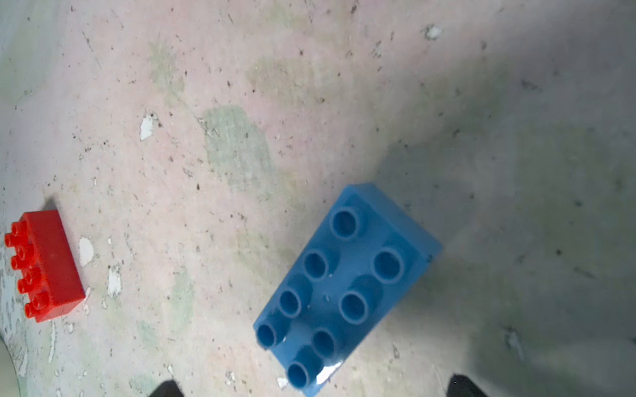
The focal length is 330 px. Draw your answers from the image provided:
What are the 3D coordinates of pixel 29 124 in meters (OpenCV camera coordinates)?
(-0.217, -0.052, 0.243)

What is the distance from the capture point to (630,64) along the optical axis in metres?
0.08

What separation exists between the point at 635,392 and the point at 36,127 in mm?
338

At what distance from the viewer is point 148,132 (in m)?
0.17

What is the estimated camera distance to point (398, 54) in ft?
0.36

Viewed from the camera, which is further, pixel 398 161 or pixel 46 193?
pixel 46 193

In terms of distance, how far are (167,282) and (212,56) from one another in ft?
0.36

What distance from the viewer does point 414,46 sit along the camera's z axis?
0.11 m

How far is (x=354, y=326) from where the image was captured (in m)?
0.10

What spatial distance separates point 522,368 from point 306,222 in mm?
80

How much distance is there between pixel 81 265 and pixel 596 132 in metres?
0.27

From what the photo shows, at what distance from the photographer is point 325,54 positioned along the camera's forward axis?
0.12 metres

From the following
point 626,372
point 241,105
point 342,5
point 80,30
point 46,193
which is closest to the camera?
point 626,372

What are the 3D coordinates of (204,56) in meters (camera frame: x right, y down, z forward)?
(-0.052, -0.060, 0.151)

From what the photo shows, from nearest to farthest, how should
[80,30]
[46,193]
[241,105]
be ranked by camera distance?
[241,105], [80,30], [46,193]

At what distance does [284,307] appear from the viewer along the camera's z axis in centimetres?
10.9

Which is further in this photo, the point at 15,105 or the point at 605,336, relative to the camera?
the point at 15,105

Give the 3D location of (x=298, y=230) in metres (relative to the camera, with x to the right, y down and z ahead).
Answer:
(-0.008, 0.012, 0.132)

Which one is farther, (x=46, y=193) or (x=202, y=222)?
(x=46, y=193)

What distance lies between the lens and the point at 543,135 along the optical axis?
3.61 inches

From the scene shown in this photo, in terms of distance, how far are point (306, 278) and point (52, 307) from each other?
0.19 meters

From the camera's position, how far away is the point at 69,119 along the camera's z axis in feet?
0.70

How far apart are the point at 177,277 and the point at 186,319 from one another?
21 mm
